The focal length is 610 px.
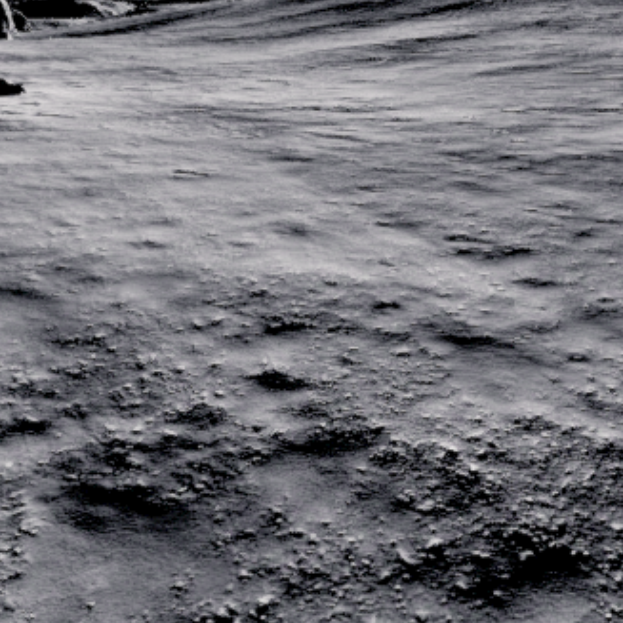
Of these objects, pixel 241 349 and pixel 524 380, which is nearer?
pixel 524 380

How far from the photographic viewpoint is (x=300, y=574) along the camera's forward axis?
4794mm

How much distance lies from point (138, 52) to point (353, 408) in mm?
54652

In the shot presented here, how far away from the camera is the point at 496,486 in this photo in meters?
5.26

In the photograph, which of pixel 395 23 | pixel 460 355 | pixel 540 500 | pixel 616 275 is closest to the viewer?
pixel 540 500

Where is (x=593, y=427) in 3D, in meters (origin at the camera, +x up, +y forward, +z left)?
(-1.16, 5.76, -2.83)

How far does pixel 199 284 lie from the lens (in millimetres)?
8766

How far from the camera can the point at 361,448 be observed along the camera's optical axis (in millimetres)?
5819

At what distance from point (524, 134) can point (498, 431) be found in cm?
1263

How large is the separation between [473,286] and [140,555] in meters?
5.39

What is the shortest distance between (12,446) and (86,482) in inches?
35.7

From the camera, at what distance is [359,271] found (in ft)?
29.5

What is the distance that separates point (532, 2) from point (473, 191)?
53.1 metres

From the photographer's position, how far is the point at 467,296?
8.24 metres

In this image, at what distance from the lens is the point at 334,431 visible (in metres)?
6.06

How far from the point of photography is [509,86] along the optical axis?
23.4 metres

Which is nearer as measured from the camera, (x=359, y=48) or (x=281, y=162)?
(x=281, y=162)

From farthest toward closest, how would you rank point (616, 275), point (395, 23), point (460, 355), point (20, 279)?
1. point (395, 23)
2. point (20, 279)
3. point (616, 275)
4. point (460, 355)

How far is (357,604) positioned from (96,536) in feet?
7.03

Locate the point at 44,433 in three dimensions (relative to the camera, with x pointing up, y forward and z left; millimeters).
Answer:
(-1102, 6357, 2384)

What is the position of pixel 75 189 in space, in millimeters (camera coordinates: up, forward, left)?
(2371, 12530, 4311)

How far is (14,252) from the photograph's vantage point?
32.1 ft

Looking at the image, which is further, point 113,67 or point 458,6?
point 458,6
